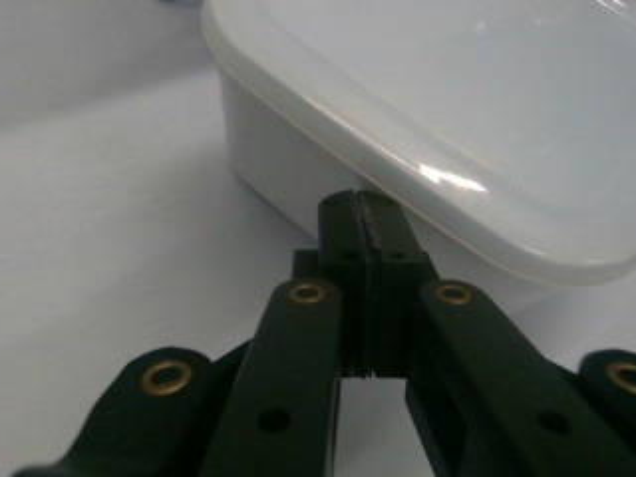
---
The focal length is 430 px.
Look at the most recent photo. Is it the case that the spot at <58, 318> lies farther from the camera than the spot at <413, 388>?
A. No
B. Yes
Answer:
B
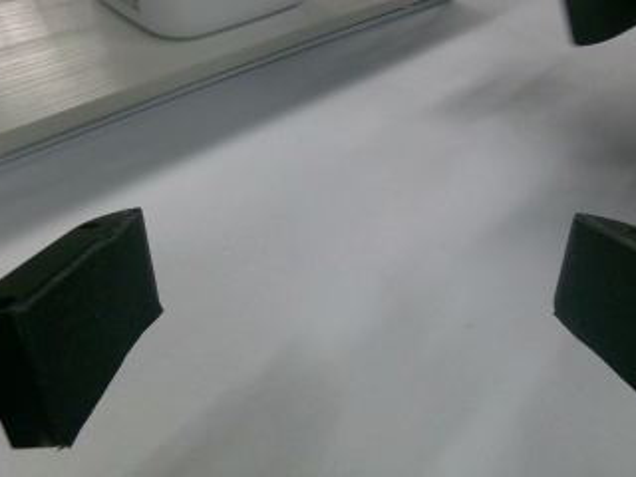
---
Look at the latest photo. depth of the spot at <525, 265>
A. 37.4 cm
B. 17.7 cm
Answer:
B
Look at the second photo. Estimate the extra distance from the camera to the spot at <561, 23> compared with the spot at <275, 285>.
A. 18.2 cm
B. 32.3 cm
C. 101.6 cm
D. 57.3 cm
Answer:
A
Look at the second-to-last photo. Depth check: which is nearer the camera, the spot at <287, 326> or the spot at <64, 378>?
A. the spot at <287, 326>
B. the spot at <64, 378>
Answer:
A
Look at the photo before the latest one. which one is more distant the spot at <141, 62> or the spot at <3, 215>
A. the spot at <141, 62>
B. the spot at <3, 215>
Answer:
A
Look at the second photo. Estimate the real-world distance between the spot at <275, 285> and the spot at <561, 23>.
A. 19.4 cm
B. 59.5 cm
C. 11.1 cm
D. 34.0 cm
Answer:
D
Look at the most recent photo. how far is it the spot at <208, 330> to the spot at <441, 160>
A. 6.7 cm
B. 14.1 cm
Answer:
B
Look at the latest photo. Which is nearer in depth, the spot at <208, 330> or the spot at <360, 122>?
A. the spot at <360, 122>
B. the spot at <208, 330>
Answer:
B
